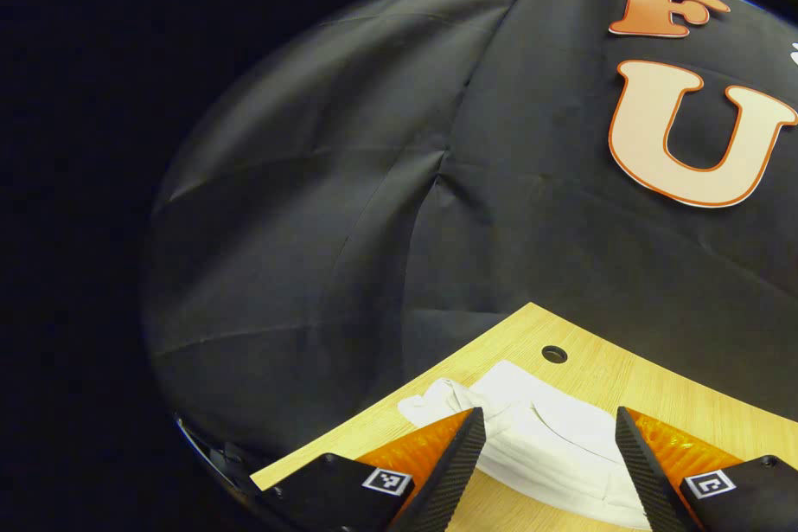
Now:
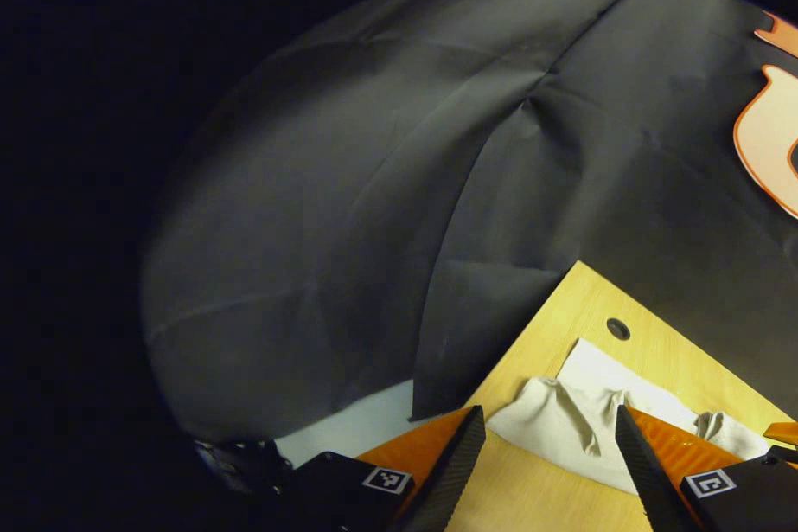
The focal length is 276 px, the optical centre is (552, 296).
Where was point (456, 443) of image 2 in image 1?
on the gripper
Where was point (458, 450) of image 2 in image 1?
on the gripper
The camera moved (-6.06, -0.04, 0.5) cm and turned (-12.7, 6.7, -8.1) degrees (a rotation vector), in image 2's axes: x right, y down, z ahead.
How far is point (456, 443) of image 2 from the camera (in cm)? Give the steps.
Same point in image 1: it moves with the camera, so can't triangulate
Depth by eye ≈ 9.6 cm
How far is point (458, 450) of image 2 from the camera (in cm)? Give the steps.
Same point in image 1: it moves with the camera, so can't triangulate
Depth by eye ≈ 9.4 cm
